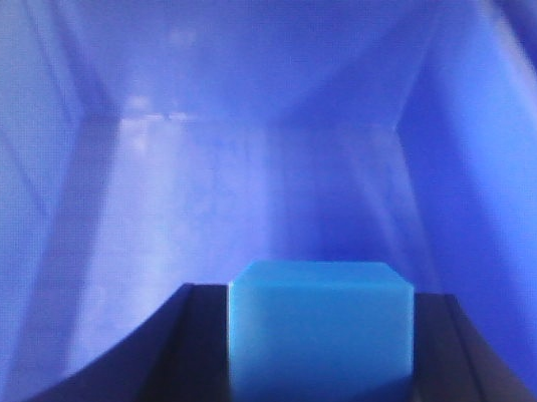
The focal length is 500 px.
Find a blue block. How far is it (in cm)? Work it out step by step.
Location: (321, 330)
Endpoints: (229, 361), (412, 361)
Size in pixels = 412 − 229 = 183 px
Physical size ≈ 3.2 cm
Depth = focal length × physical size / size in pixels = 500 × 3.2 / 183 = 8.7 cm
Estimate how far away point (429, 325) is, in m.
0.096
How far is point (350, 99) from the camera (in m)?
0.480
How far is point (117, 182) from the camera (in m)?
0.432
